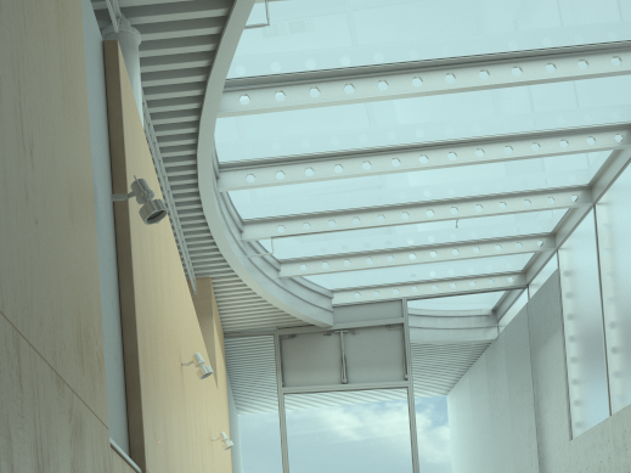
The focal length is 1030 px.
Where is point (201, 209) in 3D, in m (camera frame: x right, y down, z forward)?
(-1.15, -0.23, 11.17)

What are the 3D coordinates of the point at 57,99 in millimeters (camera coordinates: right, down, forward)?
(-806, -397, 3609)

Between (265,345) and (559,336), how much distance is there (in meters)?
4.43

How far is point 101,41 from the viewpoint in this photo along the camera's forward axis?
216 inches

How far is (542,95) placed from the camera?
10846mm

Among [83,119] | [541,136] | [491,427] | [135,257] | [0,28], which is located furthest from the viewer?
[491,427]

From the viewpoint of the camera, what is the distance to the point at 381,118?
10867mm

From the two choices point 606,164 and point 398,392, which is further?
point 398,392

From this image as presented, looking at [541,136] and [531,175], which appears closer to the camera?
[541,136]

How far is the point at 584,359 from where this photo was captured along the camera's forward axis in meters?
13.6

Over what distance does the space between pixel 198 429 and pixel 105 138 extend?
13.0 ft

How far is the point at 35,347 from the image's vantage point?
279cm

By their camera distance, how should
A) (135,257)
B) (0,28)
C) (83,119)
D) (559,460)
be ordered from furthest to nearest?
1. (559,460)
2. (135,257)
3. (83,119)
4. (0,28)

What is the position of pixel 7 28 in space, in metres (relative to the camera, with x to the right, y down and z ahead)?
(-0.78, -0.49, 2.98)

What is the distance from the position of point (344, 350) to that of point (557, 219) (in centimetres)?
378

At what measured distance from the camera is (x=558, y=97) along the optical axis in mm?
10939

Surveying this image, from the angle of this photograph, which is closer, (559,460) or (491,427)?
(559,460)

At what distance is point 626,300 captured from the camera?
12028 millimetres

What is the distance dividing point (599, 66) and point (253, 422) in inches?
307

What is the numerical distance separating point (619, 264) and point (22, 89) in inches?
402

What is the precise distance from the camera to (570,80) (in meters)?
10.1

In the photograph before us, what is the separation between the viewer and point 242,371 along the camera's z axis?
52.3 feet

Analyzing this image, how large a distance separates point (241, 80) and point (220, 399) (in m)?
4.76
